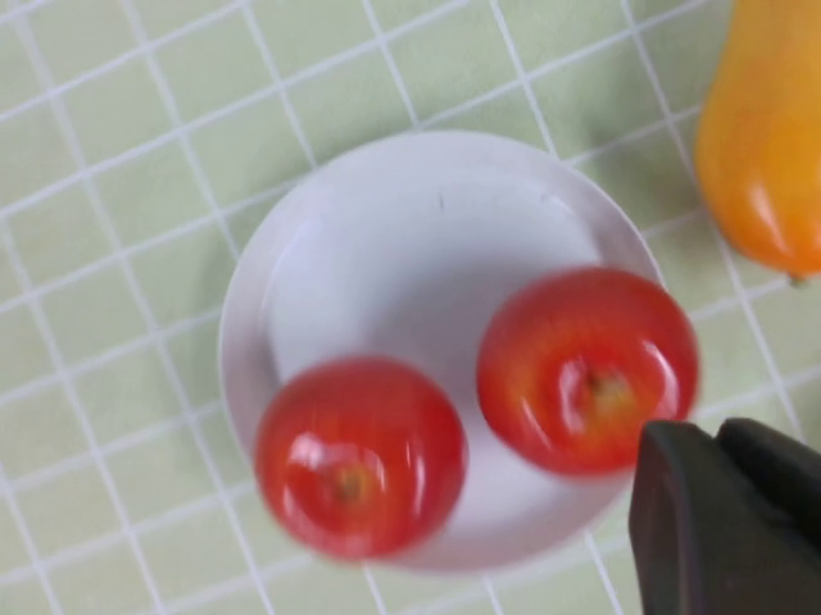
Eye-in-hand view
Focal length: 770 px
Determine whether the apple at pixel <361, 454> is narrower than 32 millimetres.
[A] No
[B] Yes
[A] No
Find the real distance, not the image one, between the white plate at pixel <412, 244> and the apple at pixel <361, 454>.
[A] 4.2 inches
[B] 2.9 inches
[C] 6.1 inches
[A] 4.2 inches
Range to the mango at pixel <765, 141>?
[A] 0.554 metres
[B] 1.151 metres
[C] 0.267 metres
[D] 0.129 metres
[C] 0.267 metres
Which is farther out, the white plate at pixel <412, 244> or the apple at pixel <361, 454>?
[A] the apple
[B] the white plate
[B] the white plate
